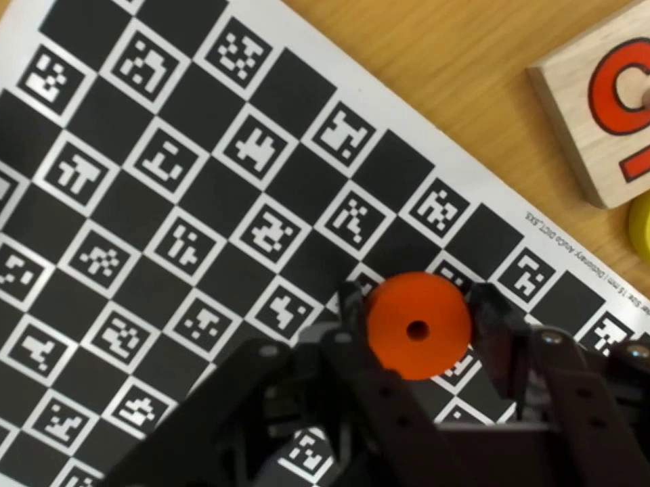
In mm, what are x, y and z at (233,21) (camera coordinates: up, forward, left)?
(66, 148, 27)

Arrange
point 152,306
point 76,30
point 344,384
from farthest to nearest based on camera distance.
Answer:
1. point 152,306
2. point 76,30
3. point 344,384

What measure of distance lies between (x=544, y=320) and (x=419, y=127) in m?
0.082

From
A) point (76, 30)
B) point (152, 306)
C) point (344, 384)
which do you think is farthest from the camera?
point (152, 306)

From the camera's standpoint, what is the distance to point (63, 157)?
6.11 inches

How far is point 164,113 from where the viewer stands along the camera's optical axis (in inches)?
6.03

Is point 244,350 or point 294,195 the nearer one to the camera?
point 244,350

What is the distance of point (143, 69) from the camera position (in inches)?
5.90

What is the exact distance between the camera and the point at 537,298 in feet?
0.570

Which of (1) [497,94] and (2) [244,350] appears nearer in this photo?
(2) [244,350]

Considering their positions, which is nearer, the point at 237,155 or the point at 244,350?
the point at 244,350

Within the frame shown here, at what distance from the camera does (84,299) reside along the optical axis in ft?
0.547

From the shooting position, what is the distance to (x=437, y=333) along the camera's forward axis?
6.46 inches

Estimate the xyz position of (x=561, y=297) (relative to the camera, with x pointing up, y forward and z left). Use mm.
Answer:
(-19, 174, -83)

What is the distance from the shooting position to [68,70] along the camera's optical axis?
14.9 centimetres

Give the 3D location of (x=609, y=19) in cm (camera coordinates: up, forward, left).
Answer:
(6.6, 14.6, -8.4)

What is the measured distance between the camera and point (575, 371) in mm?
104

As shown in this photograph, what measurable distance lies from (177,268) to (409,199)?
0.264 feet

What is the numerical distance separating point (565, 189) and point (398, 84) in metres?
0.068

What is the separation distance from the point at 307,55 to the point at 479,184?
6.8 cm

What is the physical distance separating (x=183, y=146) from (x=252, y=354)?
0.244ft

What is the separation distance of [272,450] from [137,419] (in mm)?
84

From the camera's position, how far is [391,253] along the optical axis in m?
0.167
